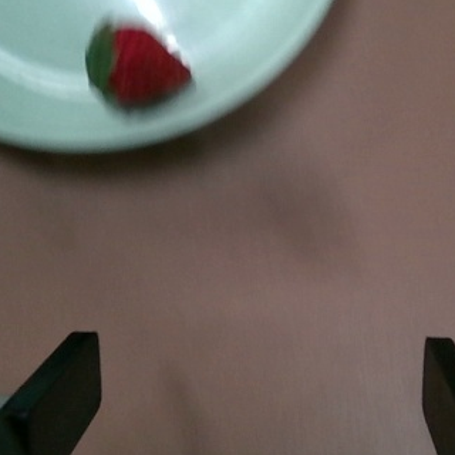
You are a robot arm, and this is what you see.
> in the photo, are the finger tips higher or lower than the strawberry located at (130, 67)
Lower
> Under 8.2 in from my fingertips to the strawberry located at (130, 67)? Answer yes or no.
Yes
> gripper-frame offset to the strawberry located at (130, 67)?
1.9 in left, then 3.6 in up, then 1.3 in forward
